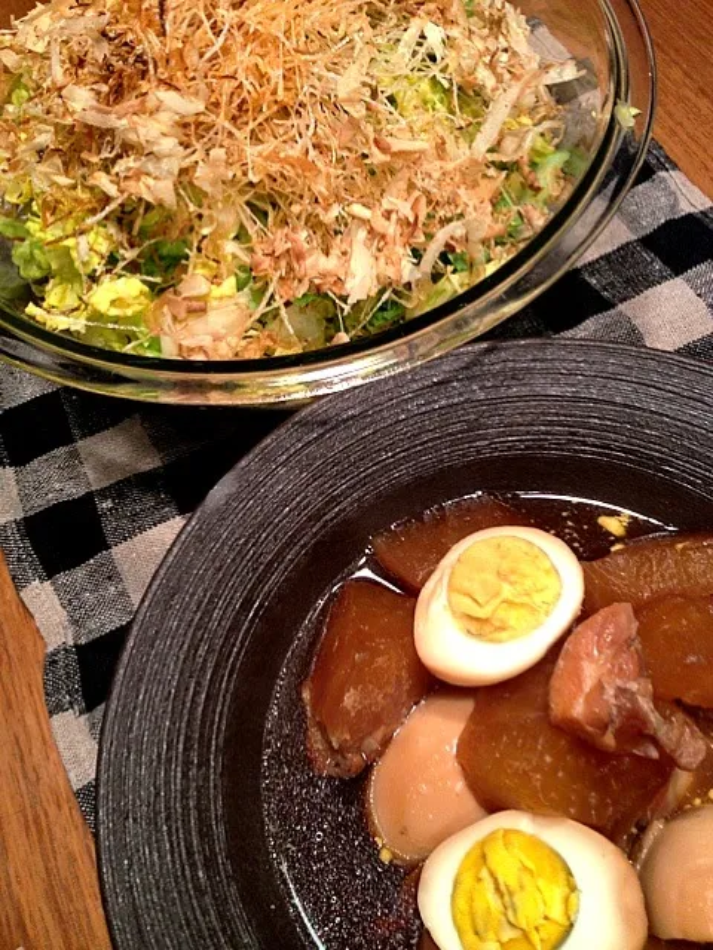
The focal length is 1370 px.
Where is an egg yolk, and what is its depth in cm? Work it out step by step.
Location: (502, 588)
Edge pixels: (449, 603), (557, 573)
Span in pixels = sqrt((557 - 449)^2 + (603 - 573)^2) = 112 px
Real span: about 3.1 cm
Distance = focal length * real span / span in pixels = 1370 * 3.1 / 112 = 37.9 cm
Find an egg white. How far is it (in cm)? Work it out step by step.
Location: (483, 653)
Edge pixels: (422, 662), (578, 563)
Span in pixels = sqrt((578 - 422)^2 + (662 - 563)^2) = 185 px
Real span: about 5.1 cm
Distance = focal length * real span / span in pixels = 1370 * 5.1 / 185 = 37.8 cm
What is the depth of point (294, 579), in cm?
39.6
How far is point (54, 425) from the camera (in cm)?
45.9
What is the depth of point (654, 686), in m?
0.373
